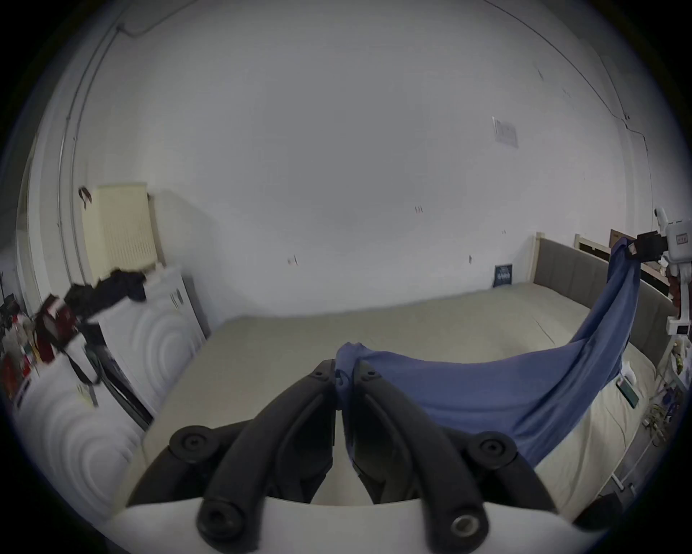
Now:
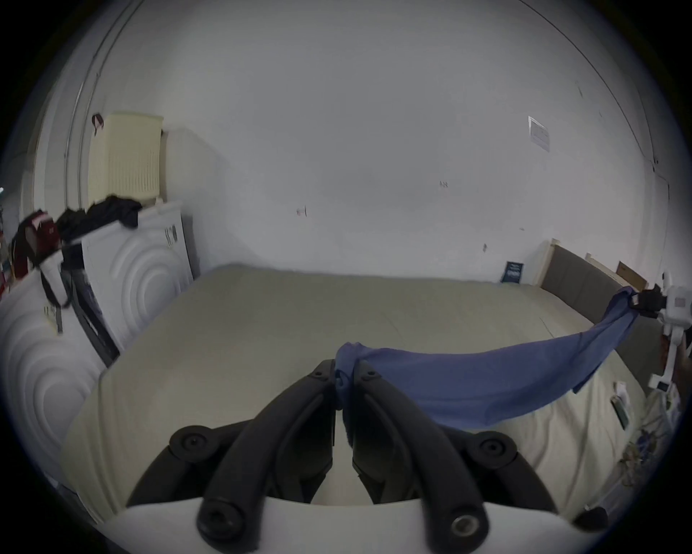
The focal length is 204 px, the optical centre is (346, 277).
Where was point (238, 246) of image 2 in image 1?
[240, 299]
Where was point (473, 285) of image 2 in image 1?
[463, 298]
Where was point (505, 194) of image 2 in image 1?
[482, 203]
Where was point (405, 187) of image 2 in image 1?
[383, 221]
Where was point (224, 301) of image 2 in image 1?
[238, 356]
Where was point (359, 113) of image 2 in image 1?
[328, 158]
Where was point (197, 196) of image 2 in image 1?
[193, 257]
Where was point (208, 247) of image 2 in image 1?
[212, 302]
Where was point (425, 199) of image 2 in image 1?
[404, 228]
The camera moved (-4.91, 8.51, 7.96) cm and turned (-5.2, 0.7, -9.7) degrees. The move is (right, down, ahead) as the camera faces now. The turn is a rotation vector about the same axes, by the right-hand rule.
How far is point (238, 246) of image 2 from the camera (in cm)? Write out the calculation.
Match in image 1: (240, 299)
Lens distortion: too large to triangulate
Depth by eye ≈ 94.3 cm
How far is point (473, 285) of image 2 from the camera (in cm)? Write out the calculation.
Match in image 1: (463, 298)
Lens distortion: too large to triangulate
Depth by eye ≈ 92.8 cm
